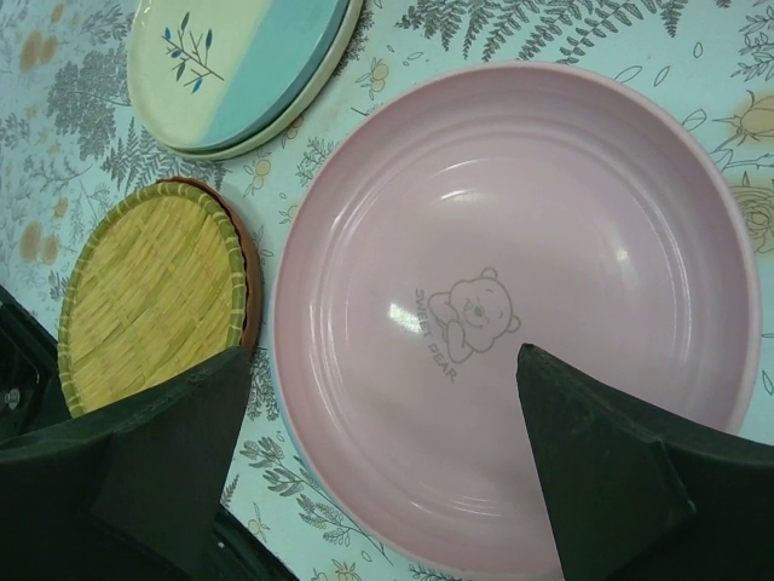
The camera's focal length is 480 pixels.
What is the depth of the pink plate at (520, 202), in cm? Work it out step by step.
True span: about 19.3 cm
Edges: (314, 468), (702, 151)
Span in pixels = sqrt((702 - 314)^2 + (468 - 151)^2) = 501 px
Depth = focal length * true span / span in pixels = 480 * 19.3 / 501 = 18.5 cm
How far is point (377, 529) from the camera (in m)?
0.196
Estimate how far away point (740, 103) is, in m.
0.179
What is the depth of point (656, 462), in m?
0.072
